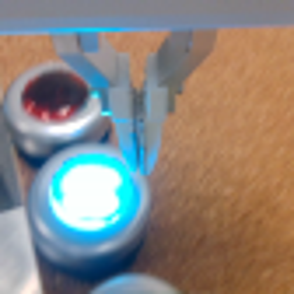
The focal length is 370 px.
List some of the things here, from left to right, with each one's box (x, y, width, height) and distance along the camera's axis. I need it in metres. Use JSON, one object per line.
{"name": "silver metal object", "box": [4, 63, 108, 95], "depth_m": 0.225}
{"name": "red button light", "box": [21, 70, 67, 52], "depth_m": 0.233}
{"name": "silver metal object", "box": [28, 144, 122, 129], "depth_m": 0.186}
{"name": "glowing blue button light", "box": [49, 154, 84, 77], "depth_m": 0.196}

